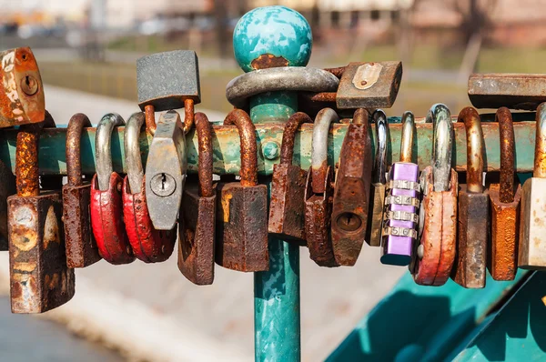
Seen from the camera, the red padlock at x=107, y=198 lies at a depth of 23.3 inches.
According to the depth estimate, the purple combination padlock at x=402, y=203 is 22.7 inches from the camera.
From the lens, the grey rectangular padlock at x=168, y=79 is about 24.3 inches away.
